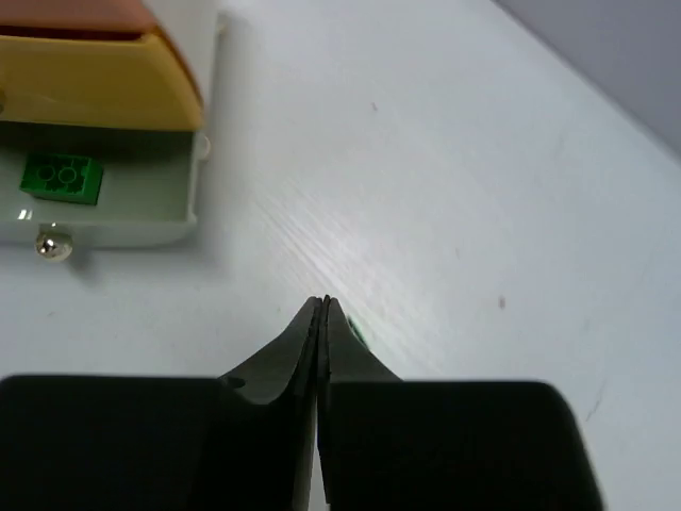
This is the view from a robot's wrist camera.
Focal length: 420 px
Q: How far off is the square green lego from the hand's fingertips?
A: 0.289 meters
